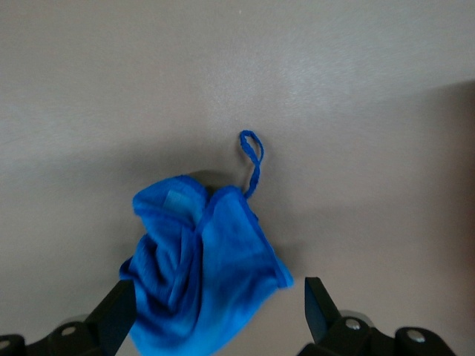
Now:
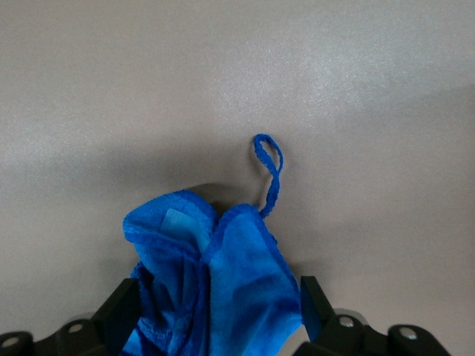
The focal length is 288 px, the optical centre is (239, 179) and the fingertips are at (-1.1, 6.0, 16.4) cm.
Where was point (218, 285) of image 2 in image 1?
[209, 250]
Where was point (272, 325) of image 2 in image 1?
[253, 288]
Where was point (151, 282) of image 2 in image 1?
[155, 249]
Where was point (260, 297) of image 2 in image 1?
[244, 263]
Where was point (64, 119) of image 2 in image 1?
[82, 116]
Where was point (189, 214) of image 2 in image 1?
[186, 194]
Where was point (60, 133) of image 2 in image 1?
[78, 127]
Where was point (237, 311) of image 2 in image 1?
[224, 273]
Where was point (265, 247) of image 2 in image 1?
[247, 222]
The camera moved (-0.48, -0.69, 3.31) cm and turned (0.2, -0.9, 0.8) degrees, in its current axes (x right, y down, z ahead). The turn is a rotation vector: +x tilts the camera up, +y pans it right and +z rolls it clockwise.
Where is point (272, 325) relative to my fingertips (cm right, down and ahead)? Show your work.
Match in image 1: (253, 288)
Lens distortion: small
Corrected for the turn = (253, 288) rotated by (-0.2, 0.9, -0.8) degrees = (259, 289)
Disparity in y = 289 − 325 = -36 px
Pixels from centre = 289 − 179 = 110 px
Depth = (focal length × move down − pixels from centre × move ahead) / disparity = (288 × (-0.69) − 110 × 3.31) / (-36) = (-198.72 − 364.1) / (-36) = -562.82 / (-36) = 15.6 cm
Right of the camera = (x − centre x) × depth / focal length = (272 − 239) × 15.6 / 288 = 1.8 cm
Down from the camera = (y − centre y) × depth / focal length = (325 − 179) × 15.6 / 288 = 7.9 cm
Offset = (right, down, depth) − fingertips = (1.8, 7.9, 15.6) − (-1.1, 6.0, 16.4) = (2.9, 1.9, -0.8) cm
Would closing now pinch that exact spot? no
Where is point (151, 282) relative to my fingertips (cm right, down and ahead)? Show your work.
Match in image 1: (155, 249)
Lens distortion: small
Corrected for the turn = (155, 249) rotated by (-0.2, 0.9, -0.8) degrees = (161, 251)
Disparity in y = 251 − 282 = -31 px
Pixels from centre = 251 − 179 = 72 px
Depth = (focal length × move down − pixels from centre × move ahead) / disparity = (288 × (-0.69) − 72 × 3.31) / (-31) = (-198.72 − 238.32) / (-31) = -437.04 / (-31) = 14.1 cm
Right of the camera = (x − centre x) × depth / focal length = (151 − 239) × 14.1 / 288 = -4.3 cm
Down from the camera = (y − centre y) × depth / focal length = (282 − 179) × 14.1 / 288 = 5.0 cm
Offset = (right, down, depth) − fingertips = (-4.3, 5.0, 14.1) − (-1.1, 6.0, 16.4) = (-3.2, -1.0, -2.3) cm
Would closing now pinch that exact spot? maybe
